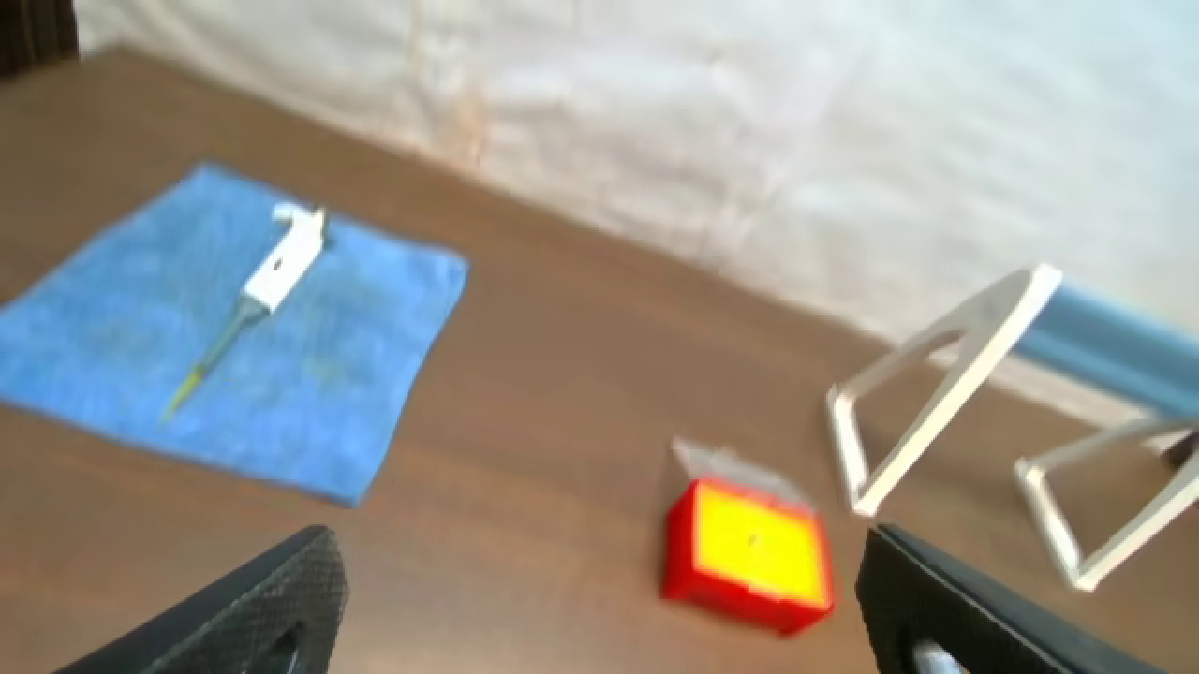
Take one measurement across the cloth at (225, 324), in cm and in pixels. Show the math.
Actual size ≈ 29.8 cm
Endpoints: (61, 265), (410, 391)
Size in pixels = √((410 - 61)² + (391 - 265)²) = 371 px
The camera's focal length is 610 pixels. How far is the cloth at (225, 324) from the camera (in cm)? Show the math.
Depth = focal length · actual size / size in pixels = 610 · 29.8 / 371 = 49.0 cm
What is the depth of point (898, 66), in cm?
66.3
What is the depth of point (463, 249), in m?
0.687
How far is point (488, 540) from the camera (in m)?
0.465
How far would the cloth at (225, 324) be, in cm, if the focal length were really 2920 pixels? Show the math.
Depth = focal length · actual size / size in pixels = 2920 · 29.8 / 371 = 234.5 cm
